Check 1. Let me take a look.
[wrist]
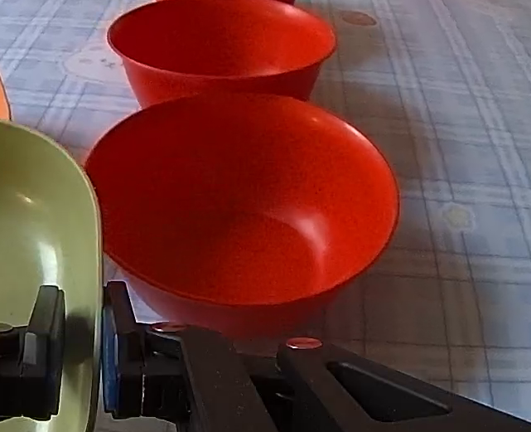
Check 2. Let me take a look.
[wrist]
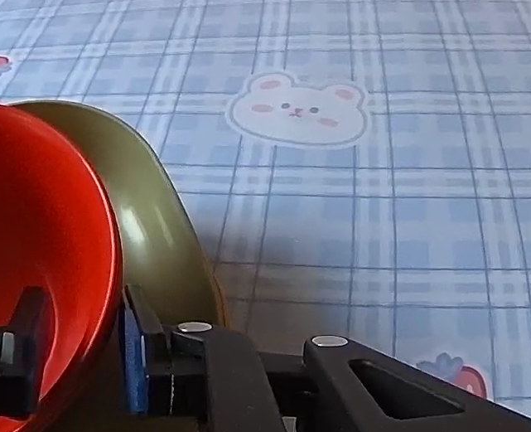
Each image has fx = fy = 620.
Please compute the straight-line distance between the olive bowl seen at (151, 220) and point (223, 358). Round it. 4 inches.
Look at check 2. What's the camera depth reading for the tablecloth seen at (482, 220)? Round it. 10 inches.
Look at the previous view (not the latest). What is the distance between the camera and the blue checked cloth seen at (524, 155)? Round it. 14 inches.
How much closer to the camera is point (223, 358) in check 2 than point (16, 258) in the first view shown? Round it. 3 inches.
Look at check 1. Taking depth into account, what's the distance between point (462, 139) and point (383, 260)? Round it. 4 inches.
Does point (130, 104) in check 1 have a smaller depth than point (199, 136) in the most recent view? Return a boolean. False
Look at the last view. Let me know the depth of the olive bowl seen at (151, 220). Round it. 8 inches.
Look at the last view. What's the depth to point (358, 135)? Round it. 11 inches.
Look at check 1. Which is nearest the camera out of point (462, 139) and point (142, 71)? Point (142, 71).
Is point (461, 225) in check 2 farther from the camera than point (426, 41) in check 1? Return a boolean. False
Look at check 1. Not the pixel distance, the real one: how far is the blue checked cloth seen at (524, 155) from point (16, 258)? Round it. 12 inches.
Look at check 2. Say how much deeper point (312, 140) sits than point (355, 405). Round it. 8 inches.
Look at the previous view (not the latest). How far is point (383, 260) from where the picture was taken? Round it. 11 inches.
